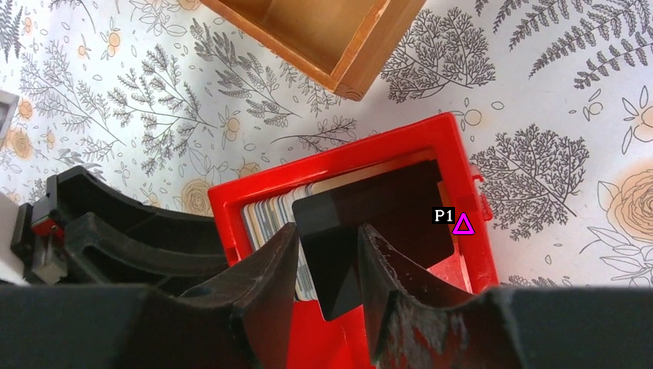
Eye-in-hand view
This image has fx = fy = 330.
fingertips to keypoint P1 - 57 millimetres.
